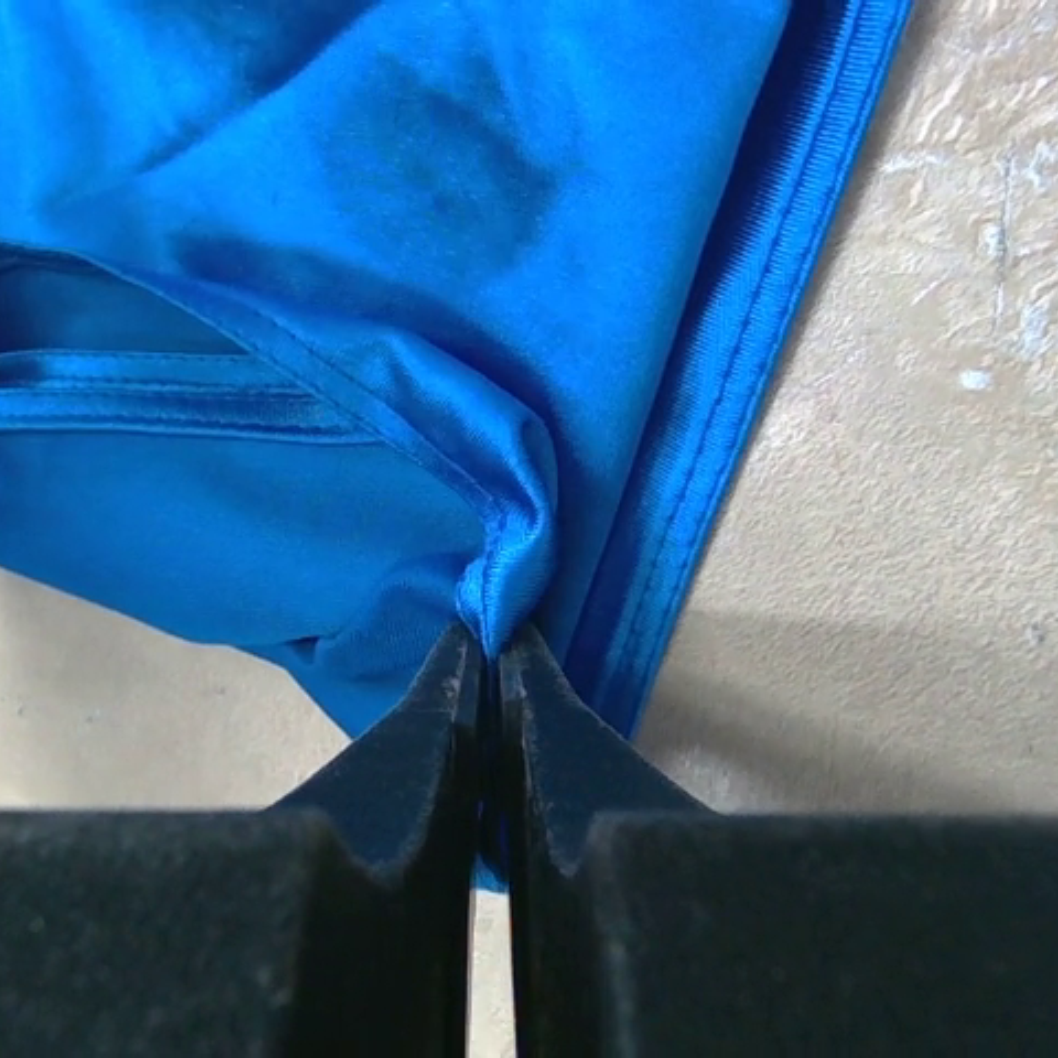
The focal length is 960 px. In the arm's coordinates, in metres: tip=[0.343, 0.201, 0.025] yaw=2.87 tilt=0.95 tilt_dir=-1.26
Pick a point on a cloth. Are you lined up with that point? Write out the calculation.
Cloth: pixel (298, 364)
Spot straight below the gripper: (534, 628)
Gap right in the image: about -0.032 m
Gap up in the image: about 0.044 m
Image right, in the arm's axes = (cos(yaw), sin(yaw)) = (cos(2.87), sin(2.87)) = (-0.963, 0.268)
Image up, in the arm's axes = (-sin(yaw), cos(yaw)) = (-0.268, -0.963)
Move = gap right * image right + gap up * image up = -0.032 * (-0.963, 0.268) + 0.044 * (-0.268, -0.963) = (0.019, -0.051) m
Target = tip + move = (0.343, 0.201) + (0.019, -0.051) = (0.362, 0.150) m
Distance to move = sqrt(0.019^2 + (-0.051)^2) = 0.054 m
Lined up (within 0.02 m)? 0.054 >= 0.02, so no
